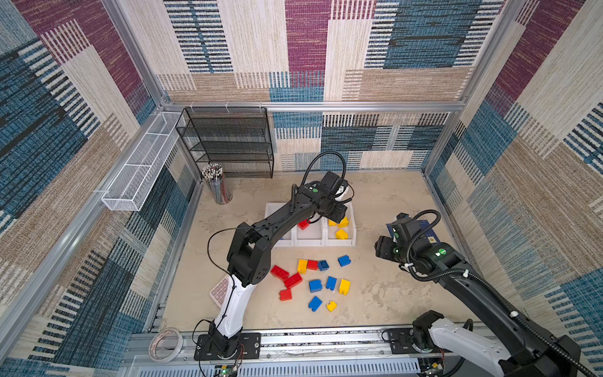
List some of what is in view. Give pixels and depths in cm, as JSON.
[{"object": "black wire shelf rack", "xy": [236, 139], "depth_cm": 111.2}, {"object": "small yellow lego", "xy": [332, 305], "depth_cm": 81.4}, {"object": "dark blue hollow lego", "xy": [323, 265], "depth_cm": 88.9}, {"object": "small red lego", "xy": [284, 295], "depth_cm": 84.5}, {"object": "blue lego", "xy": [315, 304], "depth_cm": 82.4}, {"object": "blue lego", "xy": [344, 260], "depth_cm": 91.8}]
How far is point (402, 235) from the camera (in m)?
0.606
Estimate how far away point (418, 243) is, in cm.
58.5
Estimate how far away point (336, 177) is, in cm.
72.1
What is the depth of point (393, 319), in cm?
79.8
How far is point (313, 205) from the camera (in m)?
0.644
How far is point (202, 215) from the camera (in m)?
1.085
